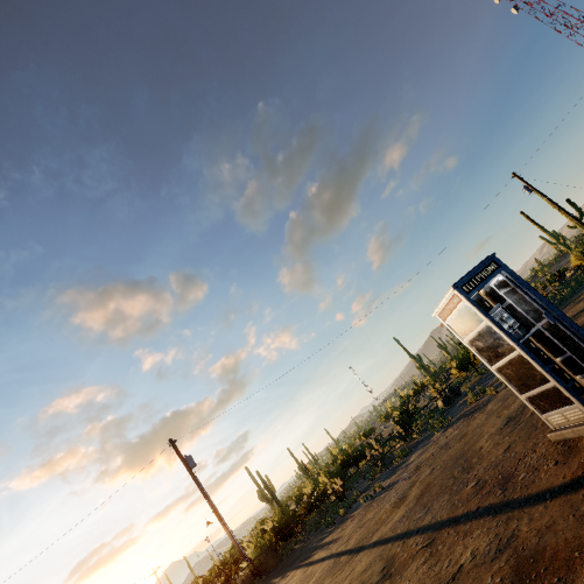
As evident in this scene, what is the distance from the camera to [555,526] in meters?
3.62

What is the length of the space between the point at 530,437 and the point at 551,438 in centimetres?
106

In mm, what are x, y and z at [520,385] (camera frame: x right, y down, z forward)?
(3569, 1463, 5452)

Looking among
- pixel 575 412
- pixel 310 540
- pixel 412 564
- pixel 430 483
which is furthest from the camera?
pixel 310 540

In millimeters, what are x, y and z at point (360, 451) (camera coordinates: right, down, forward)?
(5483, 12569, 28258)

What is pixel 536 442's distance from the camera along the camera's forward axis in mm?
5843

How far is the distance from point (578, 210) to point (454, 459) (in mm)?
34598

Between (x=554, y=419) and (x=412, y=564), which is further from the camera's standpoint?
(x=412, y=564)

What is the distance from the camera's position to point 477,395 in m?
15.3

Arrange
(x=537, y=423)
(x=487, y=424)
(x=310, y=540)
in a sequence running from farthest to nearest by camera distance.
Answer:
(x=310, y=540) → (x=487, y=424) → (x=537, y=423)

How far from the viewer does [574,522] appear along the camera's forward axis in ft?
11.2

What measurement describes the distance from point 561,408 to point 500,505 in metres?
1.64

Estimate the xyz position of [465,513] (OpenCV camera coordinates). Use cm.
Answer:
(280, 357, 562)

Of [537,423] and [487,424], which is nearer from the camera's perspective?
[537,423]

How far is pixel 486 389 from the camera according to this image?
550 inches

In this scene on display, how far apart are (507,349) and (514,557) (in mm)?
2665

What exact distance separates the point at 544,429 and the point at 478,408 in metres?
7.04

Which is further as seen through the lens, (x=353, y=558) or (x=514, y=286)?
(x=353, y=558)

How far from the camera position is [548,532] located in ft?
11.9

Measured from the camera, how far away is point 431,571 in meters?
4.85

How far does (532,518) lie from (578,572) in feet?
4.47

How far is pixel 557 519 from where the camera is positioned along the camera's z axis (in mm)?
3696

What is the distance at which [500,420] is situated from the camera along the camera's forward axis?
29.3ft
